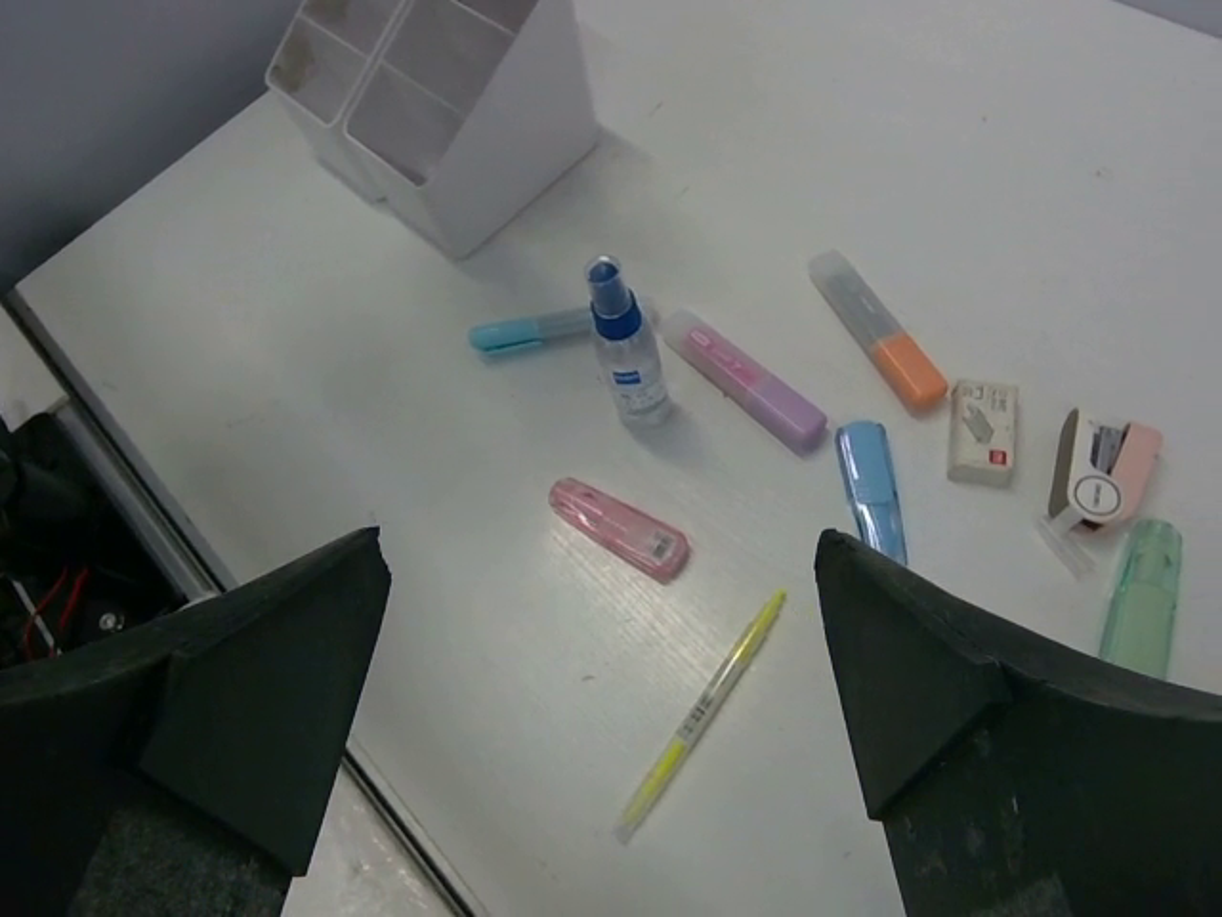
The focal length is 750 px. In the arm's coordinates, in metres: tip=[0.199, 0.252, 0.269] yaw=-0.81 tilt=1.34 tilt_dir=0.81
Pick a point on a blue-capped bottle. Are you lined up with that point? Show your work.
Blue-capped bottle: pixel (625, 344)
Spot straight below the gripper: (707, 716)
Gap right in the image ≈ -0.026 m
Gap up in the image ≈ 0.163 m
Image right, in the arm's axes = (cos(yaw), sin(yaw)) = (cos(-0.81), sin(-0.81)) = (0.689, -0.724)
Image up, in the arm's axes = (-sin(yaw), cos(yaw)) = (0.724, 0.689)
Move = gap right · image right + gap up · image up = -0.026 · (0.689, -0.724) + 0.163 · (0.724, 0.689) = (0.100, 0.131) m
Target = tip + move = (0.199, 0.252) + (0.100, 0.131) = (0.299, 0.383) m
Length of the move = √(0.100² + 0.131²) = 0.165 m
Lined up (within 0.02 m)? 0.165 ≥ 0.02, so no
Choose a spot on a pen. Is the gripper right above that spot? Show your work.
Pen: pixel (753, 639)
Spot straight below the gripper: (707, 716)
Gap right in the image ≈ 0.025 m
Gap up in the image ≈ 0.037 m
Image right, in the arm's axes = (cos(yaw), sin(yaw)) = (cos(-0.81), sin(-0.81)) = (0.689, -0.724)
Image up, in the arm's axes = (-sin(yaw), cos(yaw)) = (0.724, 0.689)
Move = gap right · image right + gap up · image up = 0.025 · (0.689, -0.724) + 0.037 · (0.724, 0.689) = (0.044, 0.007) m
Target = tip + move = (0.199, 0.252) + (0.044, 0.007) = (0.243, 0.259) m
Length of the move = √(0.044² + 0.007²) = 0.045 m
Lined up (within 0.02 m)? 0.045 ≥ 0.02, so no
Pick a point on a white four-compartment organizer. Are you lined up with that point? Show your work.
White four-compartment organizer: pixel (447, 106)
Spot straight below the gripper: (707, 716)
Gap right in the image ≈ -0.139 m
Gap up in the image ≈ 0.347 m
Image right, in the arm's axes = (cos(yaw), sin(yaw)) = (cos(-0.81), sin(-0.81)) = (0.689, -0.724)
Image up, in the arm's axes = (-sin(yaw), cos(yaw)) = (0.724, 0.689)
Move = gap right · image right + gap up · image up = -0.139 · (0.689, -0.724) + 0.347 · (0.724, 0.689) = (0.155, 0.340) m
Target = tip + move = (0.199, 0.252) + (0.155, 0.340) = (0.354, 0.592) m
Length of the move = √(0.155² + 0.340²) = 0.374 m
Lined up (within 0.02 m)? 0.374 ≥ 0.02, so no
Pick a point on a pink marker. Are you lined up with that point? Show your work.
Pink marker: pixel (787, 415)
Spot straight below the gripper: (707, 716)
Gap right in the image ≈ 0.051 m
Gap up in the image ≈ 0.155 m
Image right, in the arm's axes = (cos(yaw), sin(yaw)) = (cos(-0.81), sin(-0.81)) = (0.689, -0.724)
Image up, in the arm's axes = (-sin(yaw), cos(yaw)) = (0.724, 0.689)
Move = gap right · image right + gap up · image up = 0.051 · (0.689, -0.724) + 0.155 · (0.724, 0.689) = (0.147, 0.070) m
Target = tip + move = (0.199, 0.252) + (0.147, 0.070) = (0.346, 0.322) m
Length of the move = √(0.147² + 0.070²) = 0.163 m
Lined up (within 0.02 m)? 0.163 ≥ 0.02, so no
